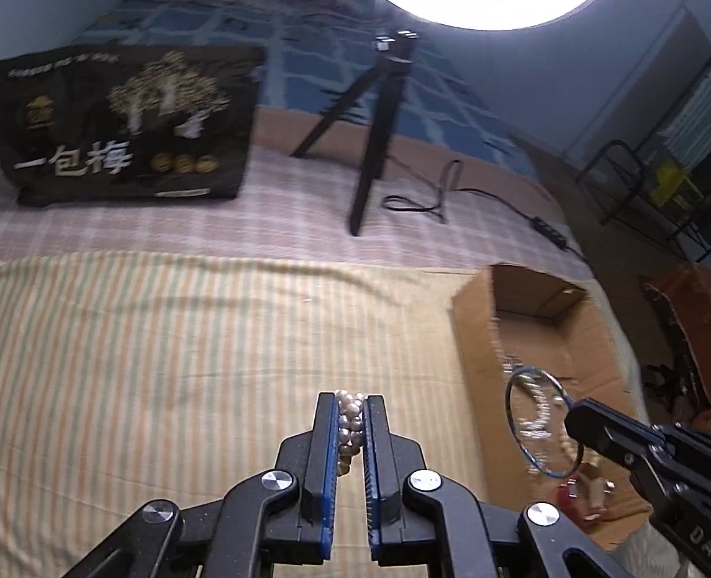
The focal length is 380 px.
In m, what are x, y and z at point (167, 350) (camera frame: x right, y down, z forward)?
(-0.131, 0.042, 0.242)

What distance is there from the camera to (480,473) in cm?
27.2

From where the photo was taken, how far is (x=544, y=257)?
50.2 centimetres

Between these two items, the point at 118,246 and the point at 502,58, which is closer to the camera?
the point at 118,246

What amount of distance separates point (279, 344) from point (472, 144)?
58.0 cm

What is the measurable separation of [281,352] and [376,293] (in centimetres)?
10.5

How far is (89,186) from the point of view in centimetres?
26.9

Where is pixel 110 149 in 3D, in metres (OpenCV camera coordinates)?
(-0.202, -0.119, 0.257)

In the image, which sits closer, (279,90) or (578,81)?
(279,90)

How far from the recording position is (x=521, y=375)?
331 millimetres

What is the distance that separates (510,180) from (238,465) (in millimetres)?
603

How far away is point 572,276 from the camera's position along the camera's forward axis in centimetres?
50.6

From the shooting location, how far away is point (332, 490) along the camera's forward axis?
0.077 meters

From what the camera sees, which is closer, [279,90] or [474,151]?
[279,90]

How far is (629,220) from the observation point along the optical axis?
186.8 cm

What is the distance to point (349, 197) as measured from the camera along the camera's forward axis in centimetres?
41.4

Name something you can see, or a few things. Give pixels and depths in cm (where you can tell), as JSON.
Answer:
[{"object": "black cable", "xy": [549, 231]}, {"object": "bed", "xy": [97, 351], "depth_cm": 21.9}, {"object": "blue patterned blanket", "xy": [235, 35], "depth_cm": 64.5}, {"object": "dark printed bag", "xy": [122, 122], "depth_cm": 24.7}]
